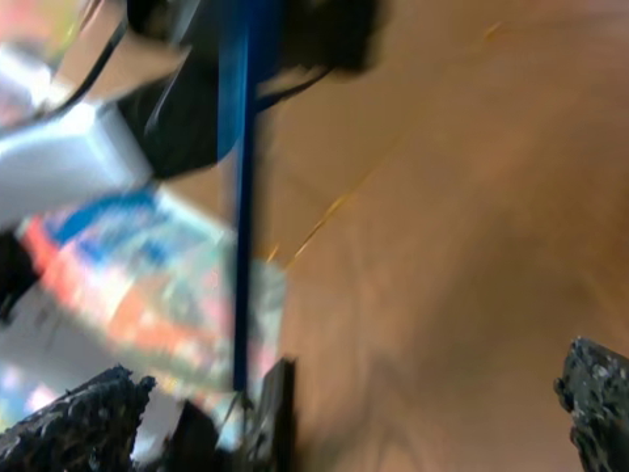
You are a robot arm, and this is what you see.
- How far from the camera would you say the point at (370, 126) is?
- Roughly 86.0 cm.
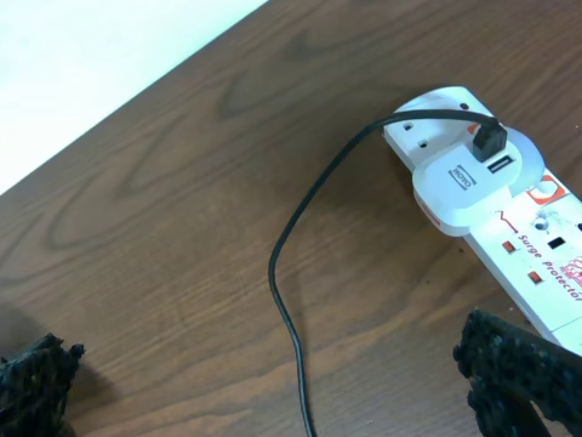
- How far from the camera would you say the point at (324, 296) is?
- Roughly 30.9 cm.
